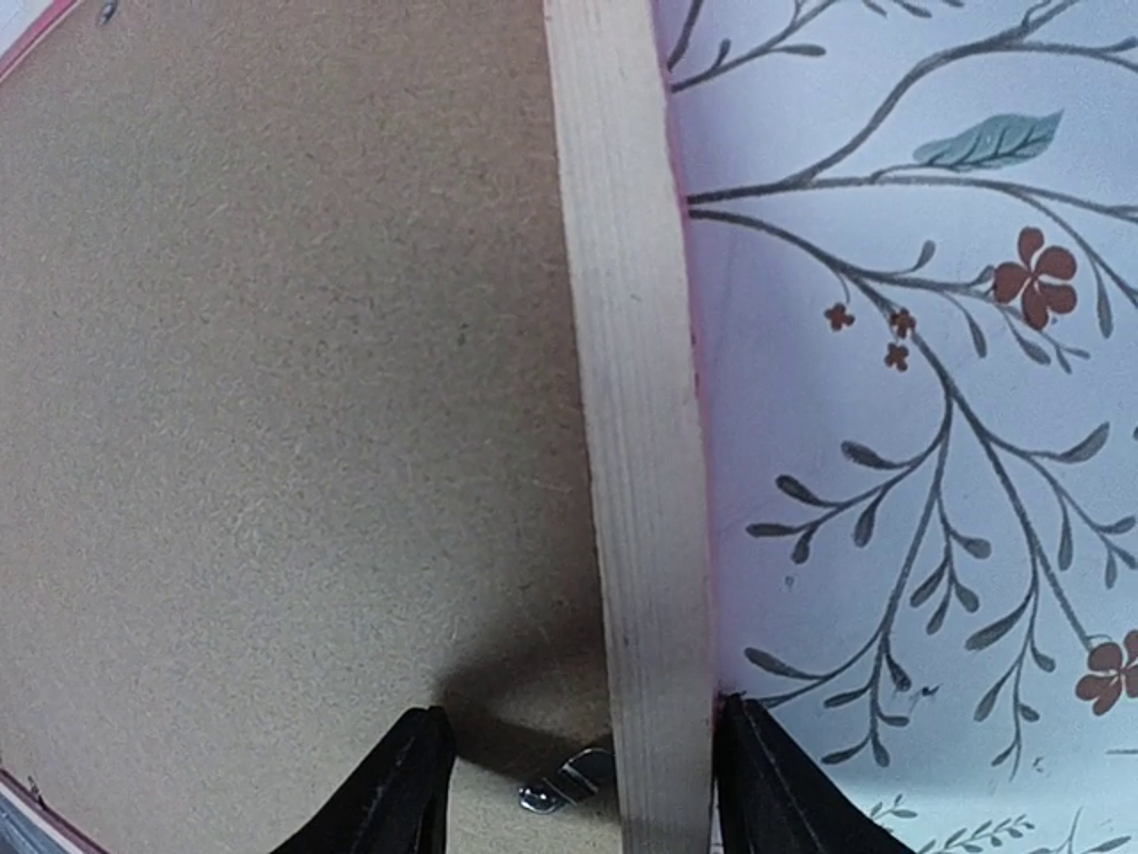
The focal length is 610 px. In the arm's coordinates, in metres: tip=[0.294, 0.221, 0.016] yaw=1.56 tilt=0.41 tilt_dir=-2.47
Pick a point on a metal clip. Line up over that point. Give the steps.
Metal clip: at (591, 769)
Going straight down, the gripper lands at: (584, 727)
Offset right in the image ≈ 0.001 m
Offset up in the image ≈ -0.010 m
Image right, in the arm's axes = (cos(yaw), sin(yaw)) = (cos(1.56), sin(1.56)) = (0.011, 1.000)
Image up, in the arm's axes = (-sin(yaw), cos(yaw)) = (-1.000, 0.011)
Move = offset right × image right + offset up × image up = 0.001 × (0.011, 1.000) + (-0.010) × (-1.000, 0.011) = (0.010, 0.001) m
New position = tip + move = (0.294, 0.221) + (0.010, 0.001) = (0.304, 0.222) m
Distance to move = √(0.010² + 0.001²) = 0.010 m
Lined up before the move (within 0.02 m)? 0.010 < 0.02, so yes
